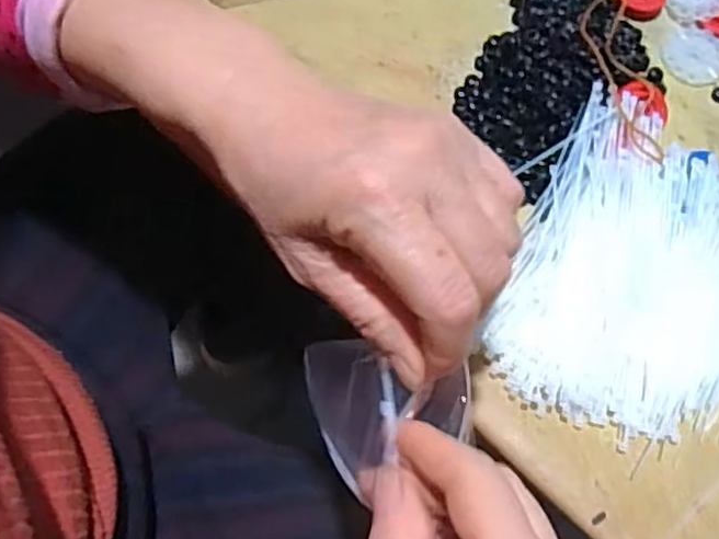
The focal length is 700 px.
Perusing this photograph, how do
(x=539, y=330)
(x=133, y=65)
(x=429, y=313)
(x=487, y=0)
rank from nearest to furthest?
1. (x=429, y=313)
2. (x=133, y=65)
3. (x=539, y=330)
4. (x=487, y=0)

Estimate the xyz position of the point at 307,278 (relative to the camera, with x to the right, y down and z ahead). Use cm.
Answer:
(-1.8, 0.3, 25.3)

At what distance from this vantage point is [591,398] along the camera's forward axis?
337mm

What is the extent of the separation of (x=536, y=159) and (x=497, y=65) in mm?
62

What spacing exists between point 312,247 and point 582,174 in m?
0.192

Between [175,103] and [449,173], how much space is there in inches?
4.23

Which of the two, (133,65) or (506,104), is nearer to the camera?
(133,65)

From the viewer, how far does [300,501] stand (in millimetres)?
502

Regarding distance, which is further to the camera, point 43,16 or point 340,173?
point 43,16

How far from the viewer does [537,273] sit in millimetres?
361

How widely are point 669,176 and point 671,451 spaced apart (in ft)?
0.478

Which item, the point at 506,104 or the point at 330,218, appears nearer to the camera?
the point at 330,218

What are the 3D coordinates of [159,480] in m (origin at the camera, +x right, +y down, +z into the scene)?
(-0.129, 0.139, 0.476)

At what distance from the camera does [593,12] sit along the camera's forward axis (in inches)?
16.12

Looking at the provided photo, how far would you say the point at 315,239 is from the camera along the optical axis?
0.246 metres

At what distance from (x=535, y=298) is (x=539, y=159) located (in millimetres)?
81

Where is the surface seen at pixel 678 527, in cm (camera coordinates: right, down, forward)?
(15.1, 12.1, 31.9)

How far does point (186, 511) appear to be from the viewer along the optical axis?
477 millimetres

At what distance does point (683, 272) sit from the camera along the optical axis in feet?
1.163

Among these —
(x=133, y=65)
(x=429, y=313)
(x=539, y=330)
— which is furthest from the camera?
(x=539, y=330)

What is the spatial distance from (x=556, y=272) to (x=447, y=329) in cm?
15.8

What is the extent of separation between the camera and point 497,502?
20.7 cm

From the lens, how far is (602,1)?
41.3 centimetres
